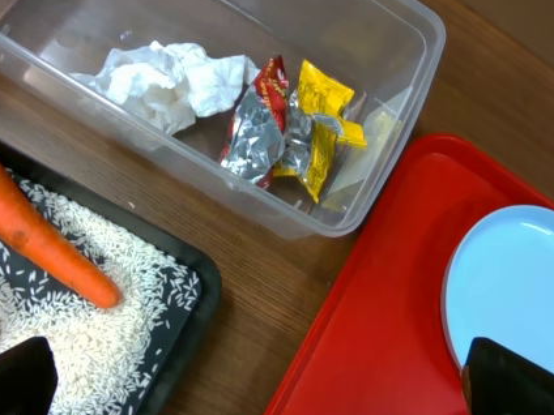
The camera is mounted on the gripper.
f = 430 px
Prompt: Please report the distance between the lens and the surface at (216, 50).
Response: 361 millimeters

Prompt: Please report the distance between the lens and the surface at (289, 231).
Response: 314 millimeters

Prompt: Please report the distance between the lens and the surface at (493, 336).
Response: 362 millimeters

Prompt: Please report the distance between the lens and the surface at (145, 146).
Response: 289 millimeters

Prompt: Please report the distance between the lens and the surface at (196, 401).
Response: 297 millimeters

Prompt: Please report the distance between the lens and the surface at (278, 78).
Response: 319 millimeters

